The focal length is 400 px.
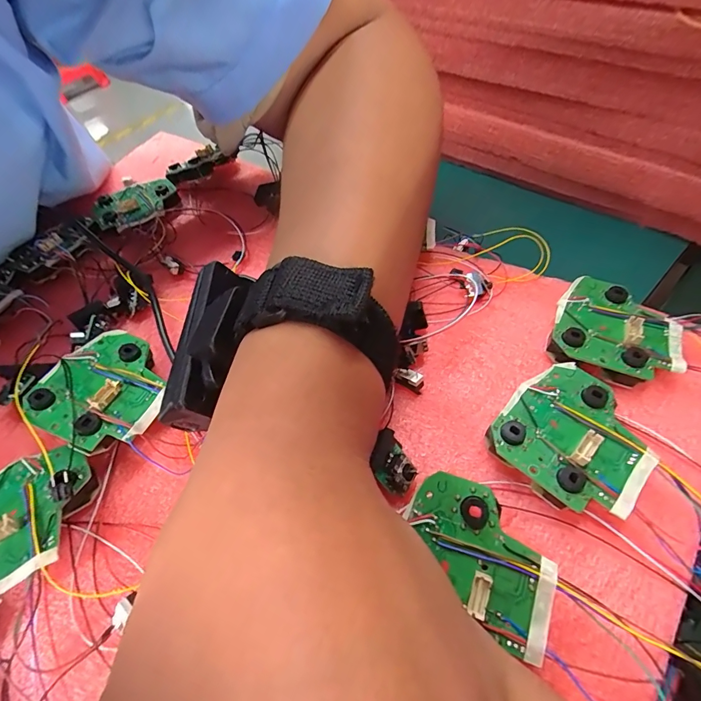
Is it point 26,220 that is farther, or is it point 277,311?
point 26,220

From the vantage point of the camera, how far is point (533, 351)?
19.1 centimetres

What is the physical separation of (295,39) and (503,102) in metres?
0.203

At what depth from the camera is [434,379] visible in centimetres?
18.8

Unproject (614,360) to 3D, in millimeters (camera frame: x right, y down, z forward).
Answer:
(115, 4, 173)

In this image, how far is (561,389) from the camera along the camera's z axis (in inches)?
6.51

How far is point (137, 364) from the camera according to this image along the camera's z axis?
187mm

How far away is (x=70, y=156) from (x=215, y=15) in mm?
114

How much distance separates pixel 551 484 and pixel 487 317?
8.9cm

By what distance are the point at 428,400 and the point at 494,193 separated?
0.927ft

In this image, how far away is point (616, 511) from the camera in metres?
0.140

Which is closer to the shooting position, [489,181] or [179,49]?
[179,49]

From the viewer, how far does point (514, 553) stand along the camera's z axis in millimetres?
132

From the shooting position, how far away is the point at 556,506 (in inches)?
5.90

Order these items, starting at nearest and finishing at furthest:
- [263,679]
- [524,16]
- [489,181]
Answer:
[263,679] → [524,16] → [489,181]

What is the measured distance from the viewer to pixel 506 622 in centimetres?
12.7

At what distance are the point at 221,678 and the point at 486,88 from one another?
377 millimetres

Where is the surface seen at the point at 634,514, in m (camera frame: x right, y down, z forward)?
(0.100, 0.058, 0.141)

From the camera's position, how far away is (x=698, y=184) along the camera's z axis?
265 millimetres

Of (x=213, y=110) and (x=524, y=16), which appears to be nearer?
(x=213, y=110)

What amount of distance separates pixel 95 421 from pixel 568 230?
38.8 cm

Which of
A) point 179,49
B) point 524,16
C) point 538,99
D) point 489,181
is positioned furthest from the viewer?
point 489,181

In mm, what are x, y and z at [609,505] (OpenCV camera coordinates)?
(92, 55, 142)
